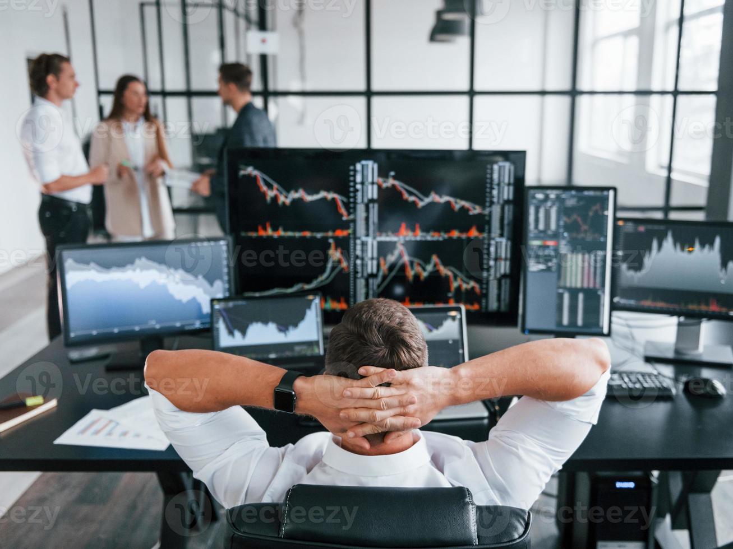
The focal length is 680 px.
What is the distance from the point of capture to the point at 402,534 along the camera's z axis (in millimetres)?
774

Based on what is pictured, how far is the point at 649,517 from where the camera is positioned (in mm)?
1686

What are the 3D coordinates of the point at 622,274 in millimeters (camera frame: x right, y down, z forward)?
(748, 1, 1966)

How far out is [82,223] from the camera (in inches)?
140

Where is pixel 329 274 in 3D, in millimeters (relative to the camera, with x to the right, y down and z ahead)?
(-112, -1, 2045)

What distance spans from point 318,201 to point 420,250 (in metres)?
0.34

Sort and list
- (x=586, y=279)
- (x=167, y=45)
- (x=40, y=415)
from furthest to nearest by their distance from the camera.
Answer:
(x=167, y=45)
(x=586, y=279)
(x=40, y=415)

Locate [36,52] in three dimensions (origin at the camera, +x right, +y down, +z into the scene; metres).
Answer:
(-3.06, -2.06, 6.33)

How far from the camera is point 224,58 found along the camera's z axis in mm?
4455

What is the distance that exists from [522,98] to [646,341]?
8.59 feet

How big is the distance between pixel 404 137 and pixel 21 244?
396 centimetres

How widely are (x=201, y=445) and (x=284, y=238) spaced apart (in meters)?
1.02

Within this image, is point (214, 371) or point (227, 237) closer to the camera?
point (214, 371)

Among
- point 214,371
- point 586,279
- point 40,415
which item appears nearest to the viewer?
point 214,371

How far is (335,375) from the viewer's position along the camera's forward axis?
0.98 meters

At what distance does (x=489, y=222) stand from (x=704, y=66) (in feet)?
10.7

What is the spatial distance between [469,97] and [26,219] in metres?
4.40

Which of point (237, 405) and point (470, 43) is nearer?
point (237, 405)

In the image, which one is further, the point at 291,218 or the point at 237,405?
the point at 291,218

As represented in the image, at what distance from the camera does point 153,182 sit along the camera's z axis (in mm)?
3750

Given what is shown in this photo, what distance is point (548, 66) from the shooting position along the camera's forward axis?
4292 millimetres

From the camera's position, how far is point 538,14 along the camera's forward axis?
13.9ft

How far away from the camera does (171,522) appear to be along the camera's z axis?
208 cm
